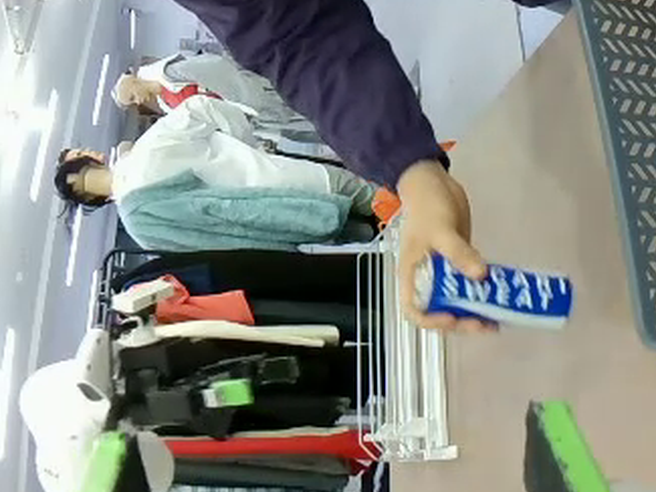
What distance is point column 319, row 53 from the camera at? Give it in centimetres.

70.4

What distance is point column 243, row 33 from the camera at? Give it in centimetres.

72.1

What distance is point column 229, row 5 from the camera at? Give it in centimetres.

70.4

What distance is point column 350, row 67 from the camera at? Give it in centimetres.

69.4

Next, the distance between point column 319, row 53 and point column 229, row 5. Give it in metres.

0.105

